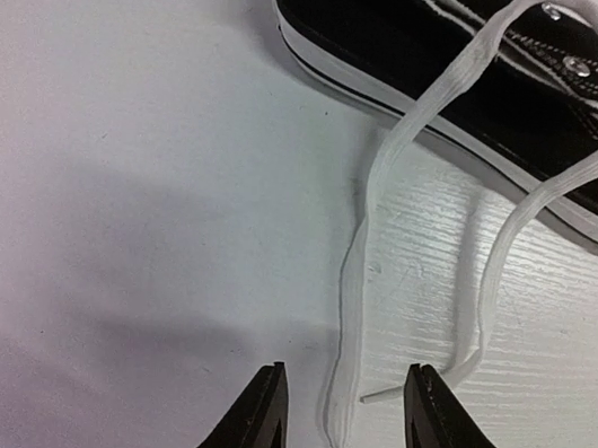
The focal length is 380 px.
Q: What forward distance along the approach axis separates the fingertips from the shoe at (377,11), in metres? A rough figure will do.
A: 0.07 metres
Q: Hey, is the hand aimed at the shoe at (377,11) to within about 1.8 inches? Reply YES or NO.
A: NO
